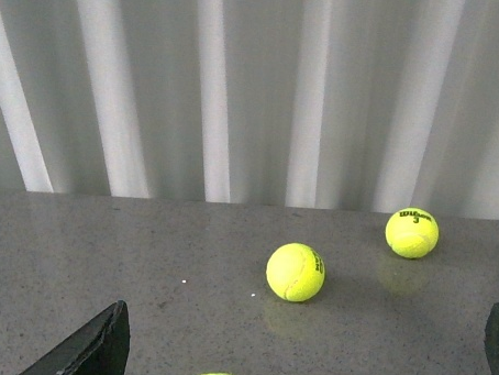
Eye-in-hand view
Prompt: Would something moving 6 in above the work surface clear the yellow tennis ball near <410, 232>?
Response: yes

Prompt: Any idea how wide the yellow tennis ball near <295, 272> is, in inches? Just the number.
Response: 3

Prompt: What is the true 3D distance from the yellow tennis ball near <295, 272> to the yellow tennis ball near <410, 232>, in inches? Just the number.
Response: 8

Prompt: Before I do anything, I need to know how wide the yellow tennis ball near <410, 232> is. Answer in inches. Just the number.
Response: 3

